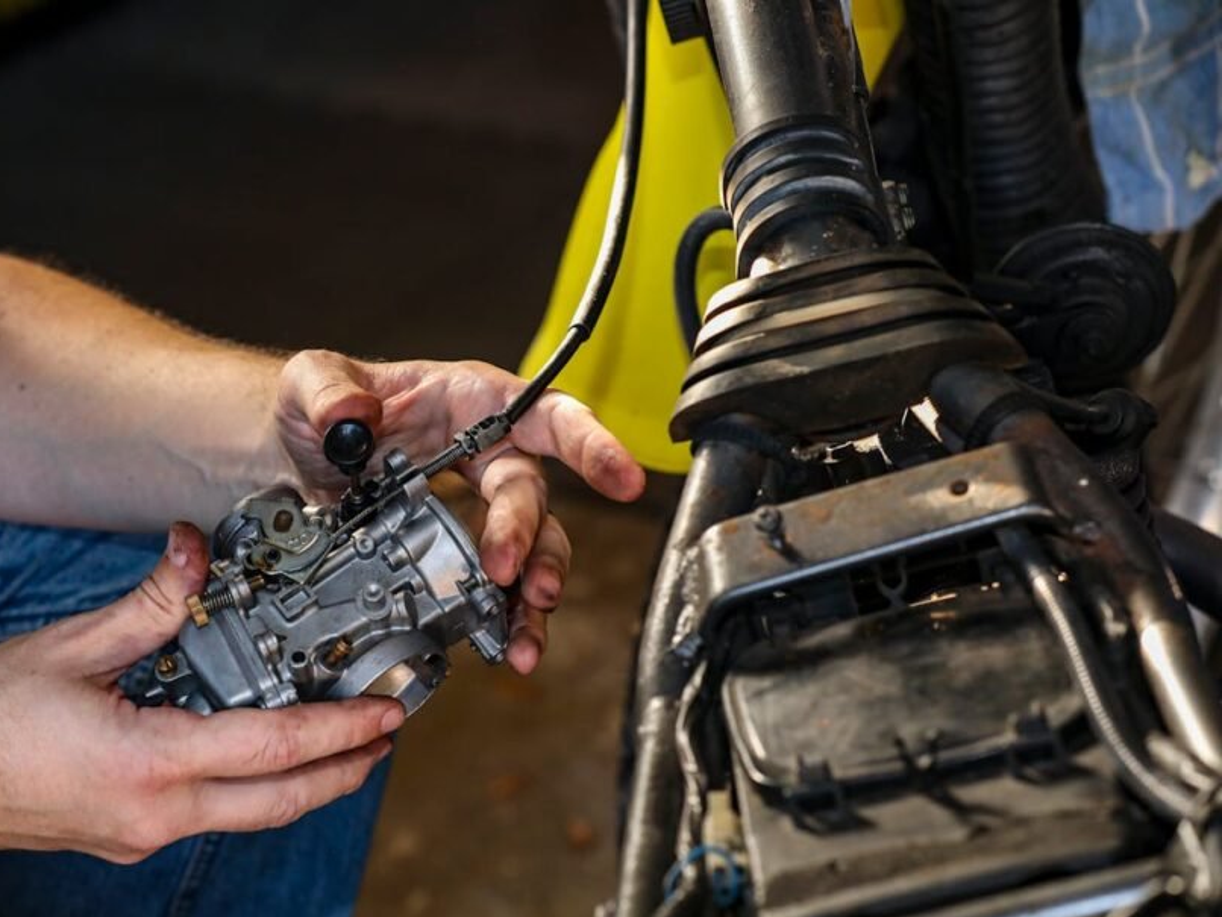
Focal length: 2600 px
Input: how long is the metal bracket at pixel (869,525) actually, not in the image
Answer in centimetres.
Output: Approximately 11.6 centimeters
Input: depth from camera for the metal bracket at pixel (869,525)
Answer in centimetres.
Output: Approximately 87.9 centimeters
Input: Find the true width of the motorcycle carburetor. Answer in centimetres.
Output: Approximately 10.0 centimeters
Input: camera to the motorcycle carburetor distance pls
Answer in centimetres.
Output: Approximately 102.2 centimeters
